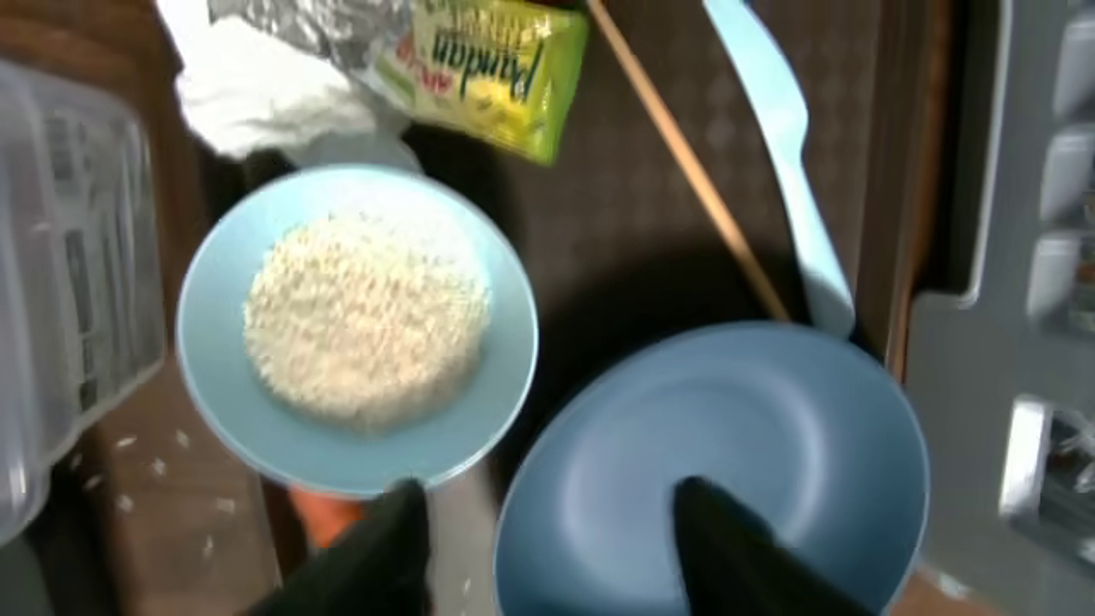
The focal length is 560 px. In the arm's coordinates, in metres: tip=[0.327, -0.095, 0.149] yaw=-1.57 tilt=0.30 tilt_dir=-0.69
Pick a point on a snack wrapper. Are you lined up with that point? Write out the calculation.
Snack wrapper: pixel (488, 62)
Going straight down, the gripper lands at: (485, 320)
Gap right in the image ≈ 0.003 m
Gap up in the image ≈ 0.098 m
Image right, in the arm's axes = (cos(yaw), sin(yaw)) = (cos(-1.57), sin(-1.57)) = (0.001, -1.000)
Image up, in the arm's axes = (-sin(yaw), cos(yaw)) = (1.000, 0.001)
Move = gap right × image right + gap up × image up = 0.003 × (0.001, -1.000) + 0.098 × (1.000, 0.001) = (0.098, -0.003) m
Goal = tip + move = (0.327, -0.095) + (0.098, -0.003) = (0.425, -0.098) m
Length of the move = √(0.098² + (-0.003)²) = 0.098 m
Lined up (within 0.02 m)? 0.098 ≥ 0.02, so no
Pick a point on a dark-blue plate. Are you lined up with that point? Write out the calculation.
Dark-blue plate: pixel (719, 462)
Going straight down, the gripper lands at: (485, 320)
Gap right in the image ≈ 0.115 m
Gap up in the image ≈ -0.082 m
Image right, in the arm's axes = (cos(yaw), sin(yaw)) = (cos(-1.57), sin(-1.57)) = (0.001, -1.000)
Image up, in the arm's axes = (-sin(yaw), cos(yaw)) = (1.000, 0.001)
Move = gap right × image right + gap up × image up = 0.115 × (0.001, -1.000) + (-0.082) × (1.000, 0.001) = (-0.082, -0.115) m
Goal = tip + move = (0.327, -0.095) + (-0.082, -0.115) = (0.245, -0.210) m
Length of the move = √((-0.082)² + (-0.115)²) = 0.141 m
Lined up (within 0.02 m)? 0.141 ≥ 0.02, so no
